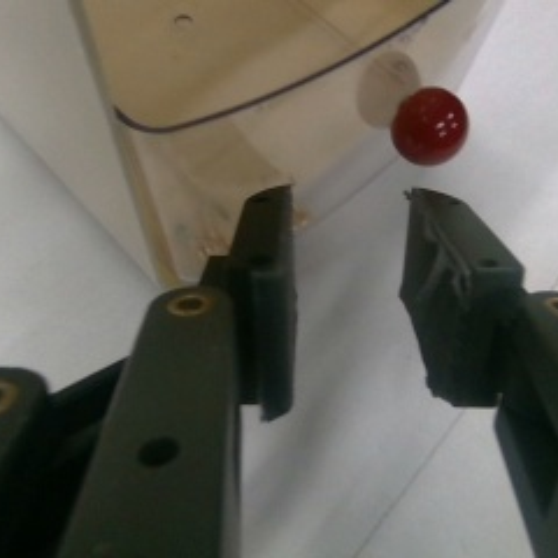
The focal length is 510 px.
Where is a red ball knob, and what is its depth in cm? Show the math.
Location: (431, 122)
Edge pixels: (402, 154), (457, 99)
Size in the image = sqrt((457 - 402)^2 + (154 - 99)^2) = 78 px
Real size: about 1.6 cm
Depth = focal length * real size / size in the image = 510 * 1.6 / 78 = 10.5 cm
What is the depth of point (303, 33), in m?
0.169
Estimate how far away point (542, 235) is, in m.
0.170
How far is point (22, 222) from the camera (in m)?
0.150
